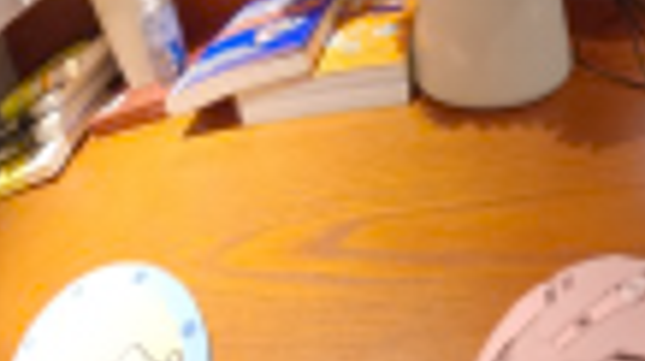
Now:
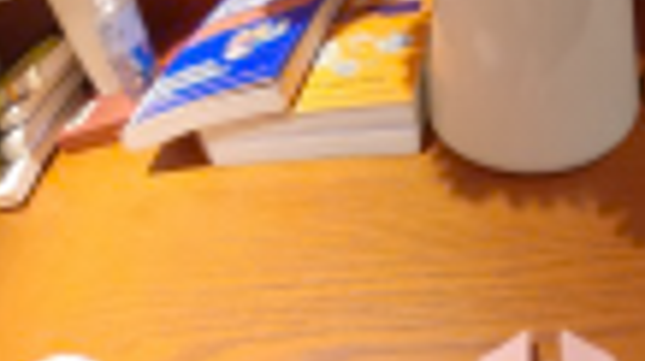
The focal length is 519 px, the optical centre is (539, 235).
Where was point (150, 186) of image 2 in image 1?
[187, 144]
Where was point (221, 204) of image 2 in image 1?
[252, 148]
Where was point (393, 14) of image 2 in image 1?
[382, 14]
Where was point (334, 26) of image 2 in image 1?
[339, 21]
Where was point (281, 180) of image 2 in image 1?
[301, 129]
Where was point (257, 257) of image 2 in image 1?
[286, 176]
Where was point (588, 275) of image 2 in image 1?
[537, 166]
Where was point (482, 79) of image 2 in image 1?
[455, 40]
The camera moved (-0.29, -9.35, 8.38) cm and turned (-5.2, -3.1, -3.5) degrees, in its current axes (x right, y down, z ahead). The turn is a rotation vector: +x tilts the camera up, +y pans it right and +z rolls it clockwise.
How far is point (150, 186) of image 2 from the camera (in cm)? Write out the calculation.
Same point in image 1: (187, 144)
Lens distortion: too large to triangulate
Estimated depth ≈ 28.9 cm
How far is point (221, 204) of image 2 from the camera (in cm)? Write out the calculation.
Same point in image 1: (252, 148)
Lens distortion: too large to triangulate
Estimated depth ≈ 27.6 cm
